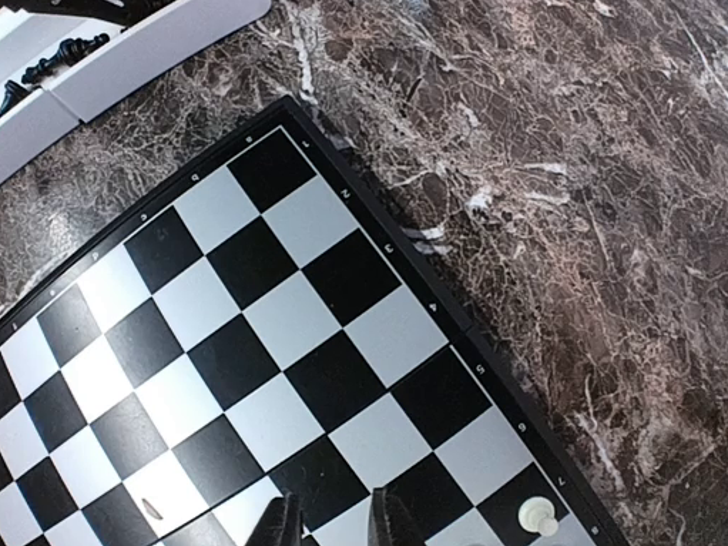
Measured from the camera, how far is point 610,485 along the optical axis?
20.2 centimetres

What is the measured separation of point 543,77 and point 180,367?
23.9 cm

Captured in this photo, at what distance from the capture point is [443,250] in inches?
8.97

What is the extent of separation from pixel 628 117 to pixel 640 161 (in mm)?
27

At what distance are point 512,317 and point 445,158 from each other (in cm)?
8.4

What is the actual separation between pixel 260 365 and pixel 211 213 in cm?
7.4

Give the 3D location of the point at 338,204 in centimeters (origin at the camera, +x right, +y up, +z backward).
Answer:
(-1.1, 3.0, -21.6)

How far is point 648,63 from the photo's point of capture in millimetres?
246

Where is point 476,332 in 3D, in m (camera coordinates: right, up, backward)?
(0.048, -0.026, -0.205)

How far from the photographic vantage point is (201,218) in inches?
8.52

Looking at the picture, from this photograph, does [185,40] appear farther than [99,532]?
Yes

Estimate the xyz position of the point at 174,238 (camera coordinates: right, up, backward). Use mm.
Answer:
(-88, 16, -215)

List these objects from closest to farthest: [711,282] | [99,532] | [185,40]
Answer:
[99,532], [711,282], [185,40]

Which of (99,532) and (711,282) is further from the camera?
(711,282)

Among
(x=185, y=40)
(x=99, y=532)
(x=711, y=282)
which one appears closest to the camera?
(x=99, y=532)

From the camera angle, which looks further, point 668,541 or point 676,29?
point 676,29

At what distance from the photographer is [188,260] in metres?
0.213

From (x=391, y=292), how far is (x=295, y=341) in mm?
45

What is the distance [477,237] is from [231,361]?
12.7 centimetres

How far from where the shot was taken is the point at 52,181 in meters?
0.243

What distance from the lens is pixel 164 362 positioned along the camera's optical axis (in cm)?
20.3

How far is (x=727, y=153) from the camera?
23.4cm

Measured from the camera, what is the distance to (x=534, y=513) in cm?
18.5
